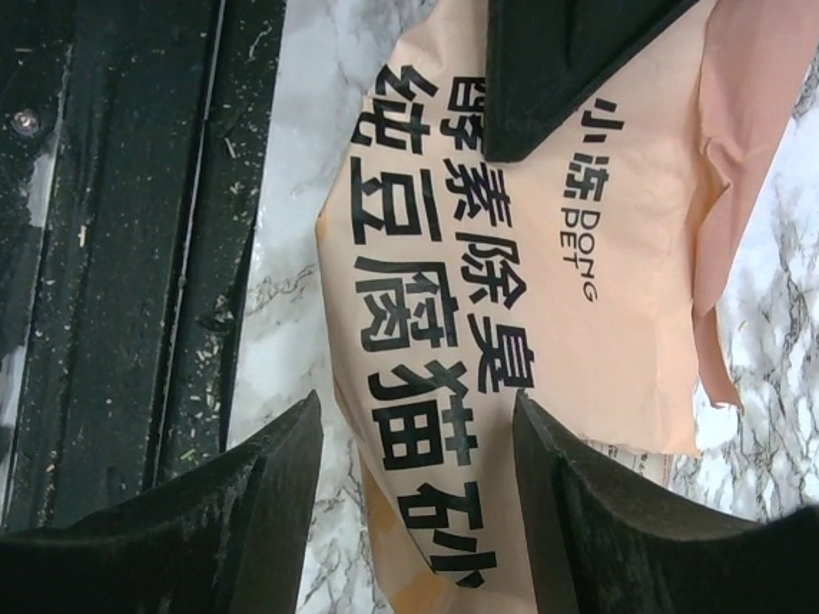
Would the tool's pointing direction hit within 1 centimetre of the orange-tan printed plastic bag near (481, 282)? No
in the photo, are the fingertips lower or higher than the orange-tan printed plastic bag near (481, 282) Lower
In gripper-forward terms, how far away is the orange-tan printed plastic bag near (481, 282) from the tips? Approximately 3.9 centimetres
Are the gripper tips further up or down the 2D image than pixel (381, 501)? Up
